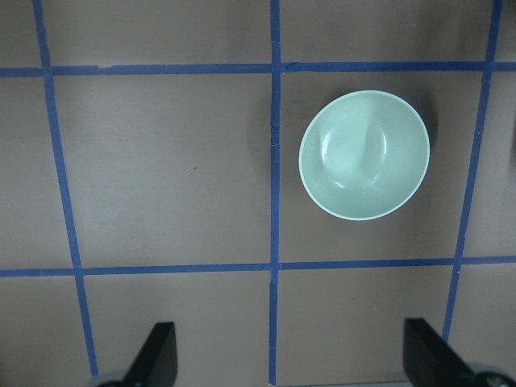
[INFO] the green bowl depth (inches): 17.1
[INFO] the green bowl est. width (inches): 5.3
